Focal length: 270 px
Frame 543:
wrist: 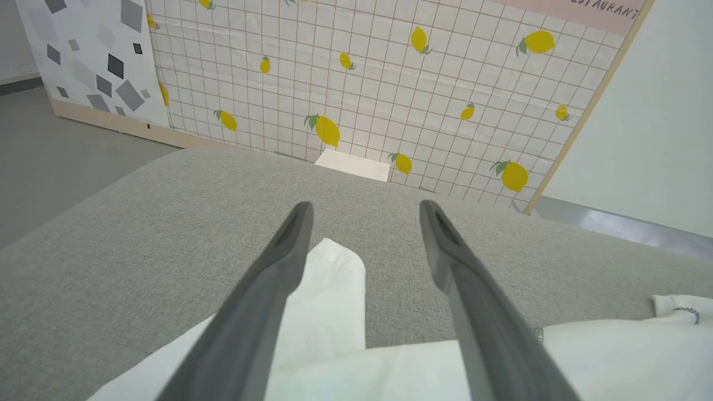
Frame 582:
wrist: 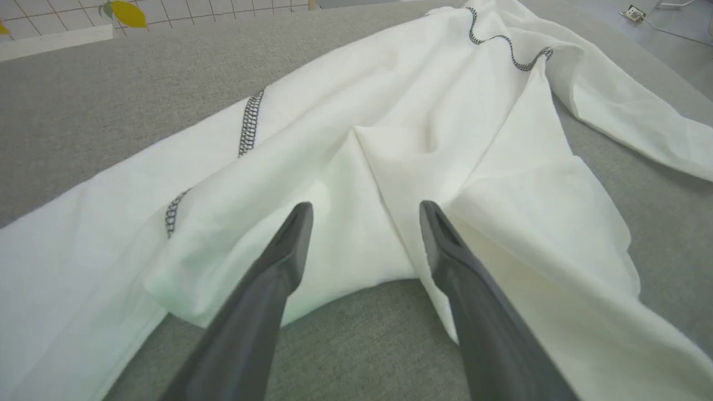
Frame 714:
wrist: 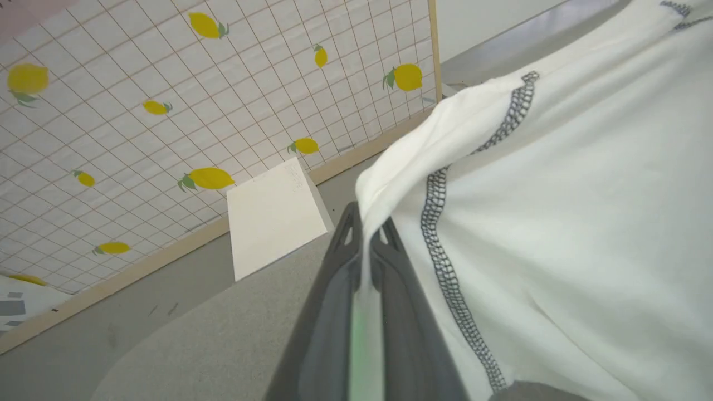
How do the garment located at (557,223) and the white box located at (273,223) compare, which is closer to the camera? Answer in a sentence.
Of the garment located at (557,223) and the white box located at (273,223), the shallower in depth is the garment.

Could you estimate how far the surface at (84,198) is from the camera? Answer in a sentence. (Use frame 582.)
The surface at (84,198) sits 123mm from the camera.

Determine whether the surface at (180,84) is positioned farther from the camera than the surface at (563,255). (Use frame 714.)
yes

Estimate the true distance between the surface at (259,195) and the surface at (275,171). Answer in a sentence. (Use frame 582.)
The estimated distance from the surface at (275,171) to the surface at (259,195) is 14mm.

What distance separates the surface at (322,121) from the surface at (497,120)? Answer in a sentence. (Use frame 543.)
A straight line from the surface at (322,121) to the surface at (497,120) would be 515mm long.

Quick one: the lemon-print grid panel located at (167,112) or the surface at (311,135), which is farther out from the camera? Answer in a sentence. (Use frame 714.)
Checking the surface at (311,135) against the lemon-print grid panel located at (167,112), the farther from the camera turns out to be the surface at (311,135).

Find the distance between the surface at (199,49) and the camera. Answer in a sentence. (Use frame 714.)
The surface at (199,49) sits 530mm from the camera.

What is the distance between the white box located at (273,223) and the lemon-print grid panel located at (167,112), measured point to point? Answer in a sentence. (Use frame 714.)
The vector from the white box located at (273,223) to the lemon-print grid panel located at (167,112) has a length of 329mm.

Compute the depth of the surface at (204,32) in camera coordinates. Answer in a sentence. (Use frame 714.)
The camera sees the surface at (204,32) at a depth of 516mm.

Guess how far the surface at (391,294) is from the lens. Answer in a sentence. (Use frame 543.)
The distance between the lens and the surface at (391,294) is 214mm.

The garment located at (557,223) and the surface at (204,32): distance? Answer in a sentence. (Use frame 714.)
The straight-line distance between the garment located at (557,223) and the surface at (204,32) is 629mm.

